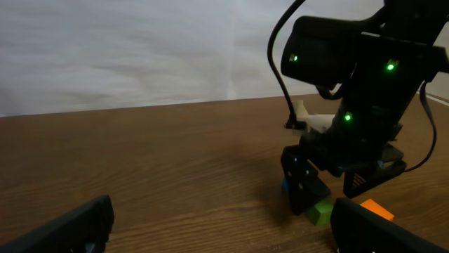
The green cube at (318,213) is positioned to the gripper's right.
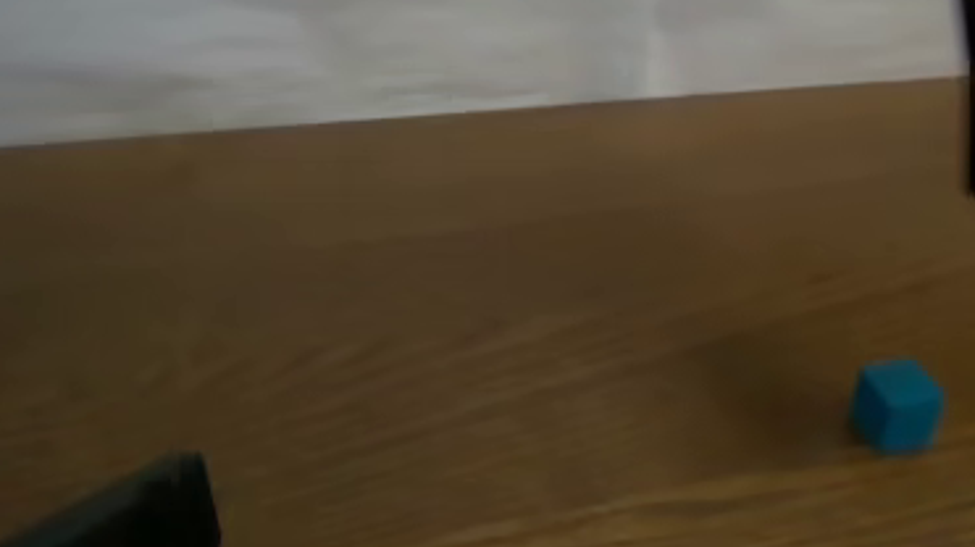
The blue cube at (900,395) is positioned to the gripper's right.
